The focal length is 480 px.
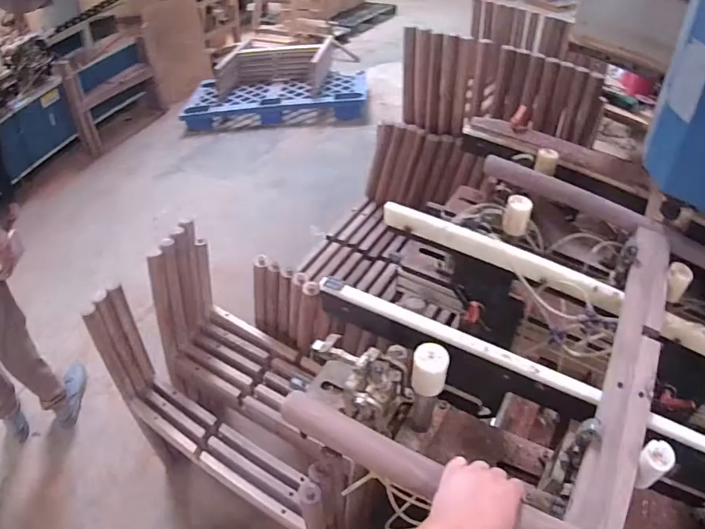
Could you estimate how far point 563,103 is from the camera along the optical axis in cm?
119.0

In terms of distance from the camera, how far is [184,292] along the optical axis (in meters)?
1.18

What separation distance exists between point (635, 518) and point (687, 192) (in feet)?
1.62

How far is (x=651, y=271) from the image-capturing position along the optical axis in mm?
670

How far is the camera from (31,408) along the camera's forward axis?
1398 mm

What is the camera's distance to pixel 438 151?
4.597 ft

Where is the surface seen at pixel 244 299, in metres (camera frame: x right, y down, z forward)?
(-0.518, 0.156, 2.251)

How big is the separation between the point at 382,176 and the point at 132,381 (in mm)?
968

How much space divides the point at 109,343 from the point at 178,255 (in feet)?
0.89

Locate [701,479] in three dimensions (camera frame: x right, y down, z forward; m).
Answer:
(0.574, 0.340, 0.578)

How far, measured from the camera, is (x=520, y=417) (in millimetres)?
819

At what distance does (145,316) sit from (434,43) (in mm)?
1593

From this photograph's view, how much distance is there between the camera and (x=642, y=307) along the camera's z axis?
61.9 cm

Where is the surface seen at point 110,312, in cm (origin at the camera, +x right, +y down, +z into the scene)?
(-54.3, 8.6, 97.4)

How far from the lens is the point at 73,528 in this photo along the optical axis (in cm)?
117.1

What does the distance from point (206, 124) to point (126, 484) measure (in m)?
2.17

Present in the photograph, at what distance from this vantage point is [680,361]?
2.379ft
